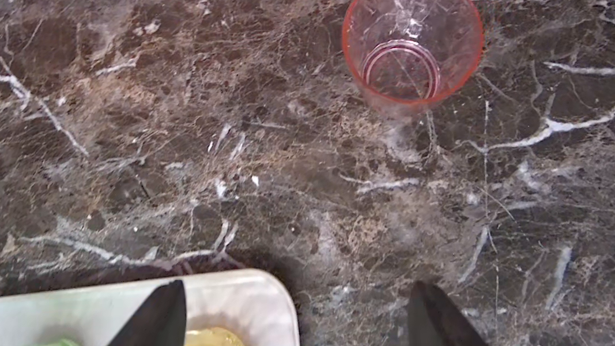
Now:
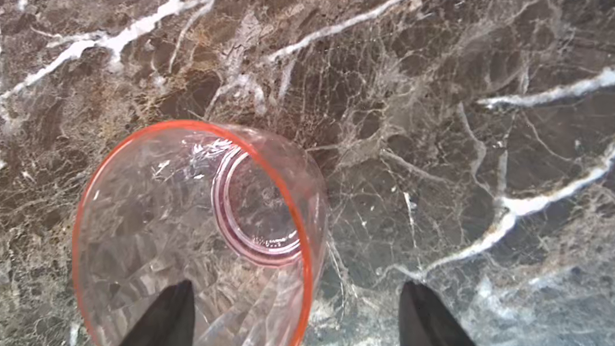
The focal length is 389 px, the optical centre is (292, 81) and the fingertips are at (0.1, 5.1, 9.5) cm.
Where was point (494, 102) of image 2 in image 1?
[553, 65]
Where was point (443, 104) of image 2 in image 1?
[522, 58]
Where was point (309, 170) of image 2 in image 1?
[433, 71]
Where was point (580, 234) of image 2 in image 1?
[588, 150]
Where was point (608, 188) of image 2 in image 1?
[610, 129]
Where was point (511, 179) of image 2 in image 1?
[554, 110]
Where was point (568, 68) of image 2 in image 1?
[600, 59]
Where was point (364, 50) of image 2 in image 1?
[481, 16]
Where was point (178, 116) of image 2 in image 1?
[347, 19]
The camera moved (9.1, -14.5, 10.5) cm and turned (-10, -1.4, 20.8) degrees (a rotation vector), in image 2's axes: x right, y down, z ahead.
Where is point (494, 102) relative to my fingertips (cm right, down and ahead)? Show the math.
Match in image 1: (553, 65)
Lens distortion: small
Without the rotation = (553, 65) rotated by (10, 1.4, -20.8) degrees = (542, -104)
Parallax in y = -104 − 102 = -206 px
Pixels from centre = -104 − 81 = -185 px
Depth = (focal length × move down − pixels from centre × move ahead) ÷ parallax = (389 × (-14.5) − (-185) × 10.5) ÷ (-206) = (-5640.5 − (-1942.5)) ÷ (-206) = -3698 ÷ (-206) = 18.0 cm
Right of the camera = (x − centre x) × depth ÷ focal length = (494 − 292) × 18.0 ÷ 389 = 9.3 cm
Down from the camera = (y − centre y) × depth ÷ focal length = (102 − 81) × 18.0 ÷ 389 = 1.0 cm
Offset = (right, down, depth) − fingertips = (9.3, 1.0, 18.0) − (0.1, 5.1, 9.5) = (9.2, -4.1, 8.5) cm
Between the fingers? no
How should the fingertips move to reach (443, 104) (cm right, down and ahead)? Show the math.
Match in image 1: (522, 58)
Lens distortion: small
Without the rotation = (522, 58) rotated by (10, 1.4, -20.8) degrees = (508, -99)
Parallax in y = -99 − 104 = -203 px
Pixels from centre = -99 − 81 = -180 px
Depth = (focal length × move down − pixels from centre × move ahead) ÷ parallax = (389 × (-14.5) − (-180) × 10.5) ÷ (-203) = (-5640.5 − (-1890)) ÷ (-203) = -3750.5 ÷ (-203) = 18.5 cm
Right of the camera = (x − centre x) × depth ÷ focal length = (443 − 292) × 18.5 ÷ 389 = 7.2 cm
Down from the camera = (y − centre y) × depth ÷ focal length = (104 − 81) × 18.5 ÷ 389 = 1.1 cm
Offset = (right, down, depth) − fingertips = (7.2, 1.1, 18.5) − (0.1, 5.1, 9.5) = (7.1, -4.0, 9.0) cm
Between the fingers? no
